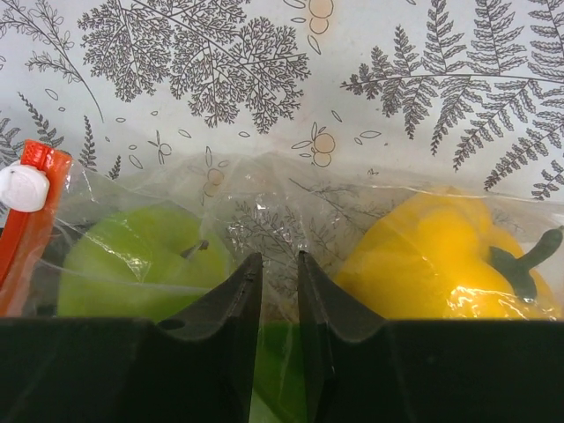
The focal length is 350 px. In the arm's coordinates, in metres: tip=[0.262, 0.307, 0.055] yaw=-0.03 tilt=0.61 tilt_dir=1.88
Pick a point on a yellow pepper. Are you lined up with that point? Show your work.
Yellow pepper: at (435, 259)
Going straight down, the gripper lands at: (296, 230)
Offset right in the image: about 0.058 m
Offset up in the image: about 0.016 m (as if seen from straight overhead; perspective puts the point's pixel below the landing spot)
Image right, in the arm's axes = (cos(yaw), sin(yaw)) = (cos(-0.03), sin(-0.03)) = (1.000, -0.030)
Image up, in the arm's axes = (-sin(yaw), cos(yaw)) = (0.030, 1.000)
Move = offset right * image right + offset up * image up = 0.058 * (1.000, -0.030) + 0.016 * (0.030, 1.000) = (0.058, 0.014) m
Goal = tip + move = (0.262, 0.307) + (0.058, 0.014) = (0.320, 0.321) m
Distance to move = sqrt(0.058^2 + 0.014^2) = 0.060 m
Lined up (within 0.02 m)? 0.060 >= 0.02, so no
